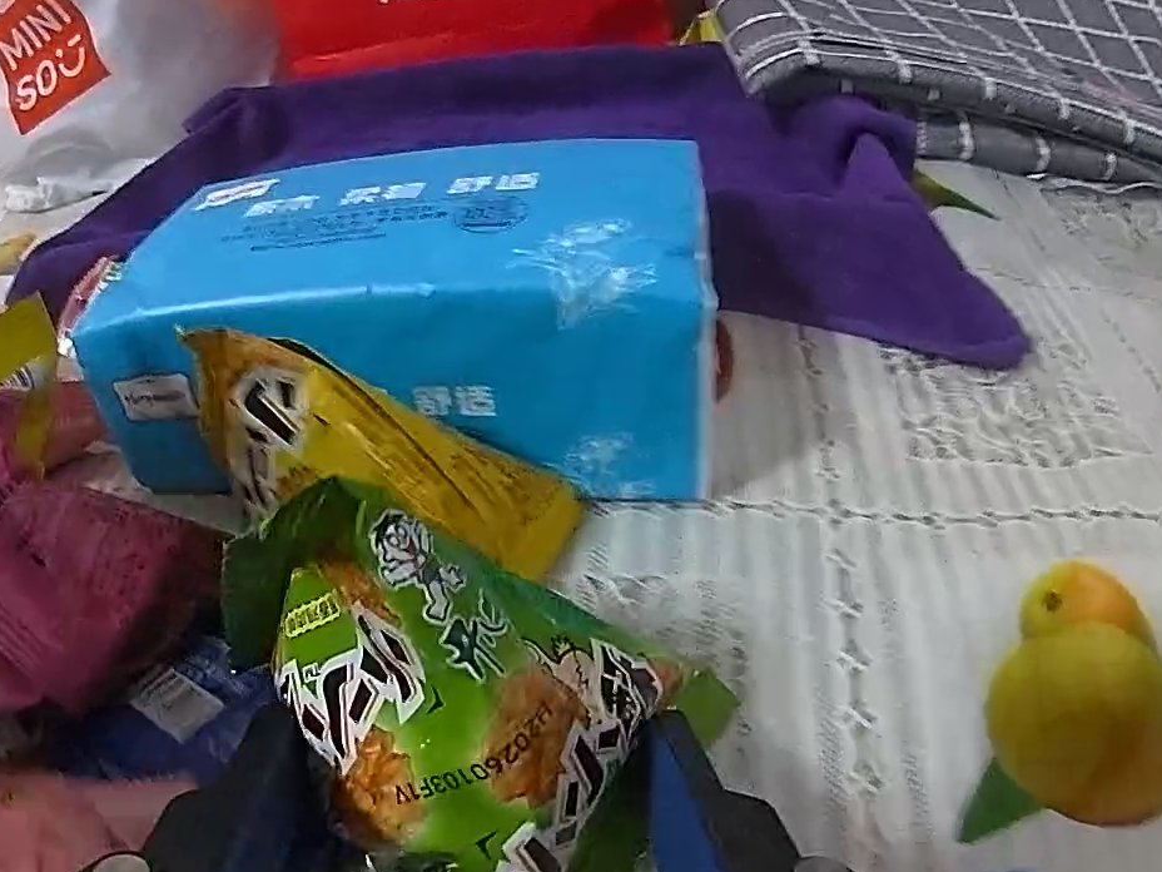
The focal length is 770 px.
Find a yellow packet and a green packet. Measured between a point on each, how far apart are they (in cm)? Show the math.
Yellow packet: at (284, 420), depth ≈ 13.8 cm
Green packet: at (472, 714), depth ≈ 9.8 cm
Gap in the image plane ≈ 5.6 cm
Depth gap = 13.8 − 9.8 = 4.0 cm
Straight-line distance = √(gap in the image plane² + depth gap²) = √(5.6² + 4.0²) = 6.9 cm
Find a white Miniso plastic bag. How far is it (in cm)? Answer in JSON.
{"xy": [77, 1], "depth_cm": 34.0}
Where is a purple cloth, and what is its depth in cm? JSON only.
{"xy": [820, 222], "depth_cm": 19.5}
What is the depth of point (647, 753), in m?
0.110
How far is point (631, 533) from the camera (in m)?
0.169
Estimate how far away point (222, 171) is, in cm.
36.6
